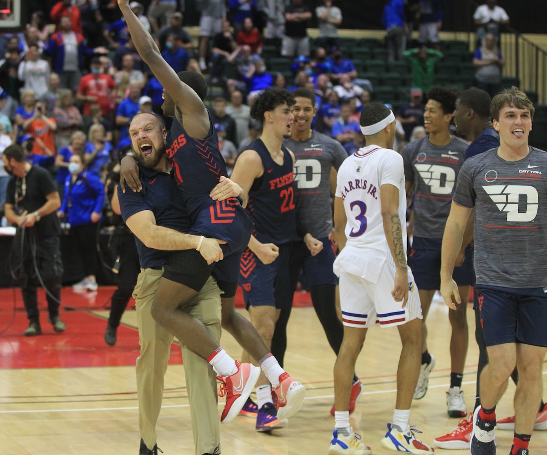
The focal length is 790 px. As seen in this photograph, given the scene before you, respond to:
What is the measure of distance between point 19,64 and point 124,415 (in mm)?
10570

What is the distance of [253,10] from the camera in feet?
59.6

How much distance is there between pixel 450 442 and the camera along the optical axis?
5074 mm

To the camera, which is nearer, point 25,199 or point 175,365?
point 175,365

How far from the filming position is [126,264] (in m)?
8.20

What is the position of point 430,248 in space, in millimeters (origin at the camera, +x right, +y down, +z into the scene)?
(1190, 161, 6023)

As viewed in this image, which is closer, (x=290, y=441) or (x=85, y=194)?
(x=290, y=441)

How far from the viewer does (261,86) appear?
637 inches

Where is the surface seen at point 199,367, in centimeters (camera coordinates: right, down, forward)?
(-40, 76, 430)

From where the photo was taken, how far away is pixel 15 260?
891 cm

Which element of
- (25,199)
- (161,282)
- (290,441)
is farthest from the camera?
(25,199)

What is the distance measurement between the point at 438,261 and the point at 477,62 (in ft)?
41.9

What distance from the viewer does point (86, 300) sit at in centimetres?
1148

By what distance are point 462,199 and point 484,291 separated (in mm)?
546

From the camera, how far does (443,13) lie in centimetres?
2055

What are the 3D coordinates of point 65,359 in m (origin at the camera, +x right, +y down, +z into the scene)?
(-2.01, 1.28, 7.66)

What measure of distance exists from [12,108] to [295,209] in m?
10.0

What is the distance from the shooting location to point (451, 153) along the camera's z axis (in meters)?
6.04

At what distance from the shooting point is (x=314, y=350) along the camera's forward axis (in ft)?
27.2

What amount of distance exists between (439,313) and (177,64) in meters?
7.75

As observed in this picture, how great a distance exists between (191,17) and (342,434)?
15.7 metres

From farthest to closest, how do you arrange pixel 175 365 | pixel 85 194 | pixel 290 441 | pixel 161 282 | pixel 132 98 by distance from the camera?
1. pixel 132 98
2. pixel 85 194
3. pixel 175 365
4. pixel 290 441
5. pixel 161 282

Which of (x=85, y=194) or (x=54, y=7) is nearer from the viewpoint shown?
(x=85, y=194)
